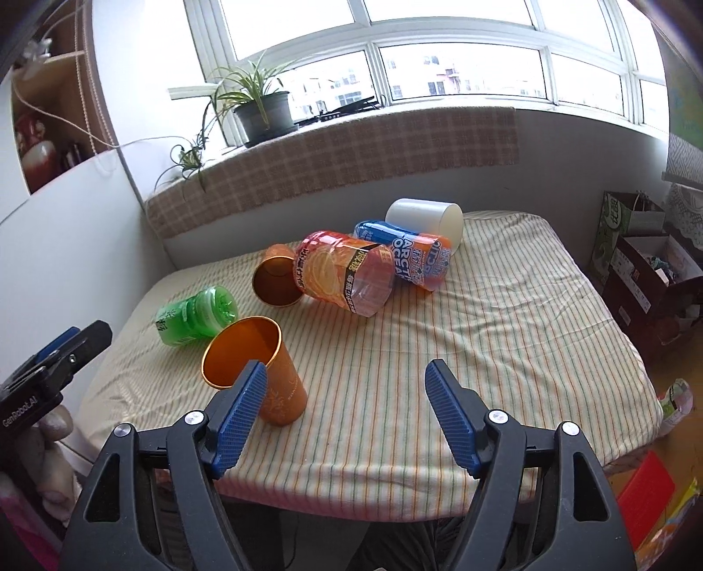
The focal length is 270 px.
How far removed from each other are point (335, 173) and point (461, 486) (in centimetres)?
53.5

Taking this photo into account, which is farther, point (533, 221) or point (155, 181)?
point (155, 181)

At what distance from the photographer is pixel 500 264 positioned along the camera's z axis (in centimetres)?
31.0

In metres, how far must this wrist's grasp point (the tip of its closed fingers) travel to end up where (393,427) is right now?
0.108

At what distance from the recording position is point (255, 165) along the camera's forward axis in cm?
50.8

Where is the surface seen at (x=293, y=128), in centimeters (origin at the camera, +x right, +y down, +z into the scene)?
(-12.9, -40.4, 57.0)

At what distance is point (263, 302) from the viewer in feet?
1.144

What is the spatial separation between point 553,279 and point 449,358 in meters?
0.182

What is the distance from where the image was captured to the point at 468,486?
0.459 ft

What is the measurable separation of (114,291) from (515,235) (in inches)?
33.29

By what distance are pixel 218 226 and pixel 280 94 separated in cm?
36.3

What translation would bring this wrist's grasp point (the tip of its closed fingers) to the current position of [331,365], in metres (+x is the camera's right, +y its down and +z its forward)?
(-0.015, 0.038, 0.136)

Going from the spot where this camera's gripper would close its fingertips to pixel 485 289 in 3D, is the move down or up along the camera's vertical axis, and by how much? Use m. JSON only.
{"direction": "up", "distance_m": 0.039}

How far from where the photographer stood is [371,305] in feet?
0.965

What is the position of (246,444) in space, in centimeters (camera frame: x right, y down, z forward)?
(-9.3, 14.2, 21.1)

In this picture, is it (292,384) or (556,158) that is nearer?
(292,384)

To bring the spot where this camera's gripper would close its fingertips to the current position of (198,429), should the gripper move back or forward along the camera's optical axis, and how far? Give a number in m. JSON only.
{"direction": "back", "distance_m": 0.064}

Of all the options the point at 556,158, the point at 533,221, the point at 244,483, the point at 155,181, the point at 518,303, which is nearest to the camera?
the point at 244,483

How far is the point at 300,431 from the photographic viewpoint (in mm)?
214

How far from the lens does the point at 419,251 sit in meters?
0.281

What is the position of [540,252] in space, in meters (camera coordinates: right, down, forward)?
(0.273, -0.056, 0.305)

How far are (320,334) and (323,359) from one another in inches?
1.42

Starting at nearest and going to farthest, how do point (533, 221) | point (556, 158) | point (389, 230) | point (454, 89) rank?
1. point (389, 230)
2. point (533, 221)
3. point (556, 158)
4. point (454, 89)

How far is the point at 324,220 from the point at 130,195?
1.840ft

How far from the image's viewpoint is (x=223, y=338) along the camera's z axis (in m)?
0.215

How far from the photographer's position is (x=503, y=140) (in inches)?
16.13

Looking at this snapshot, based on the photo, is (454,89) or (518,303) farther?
(454,89)
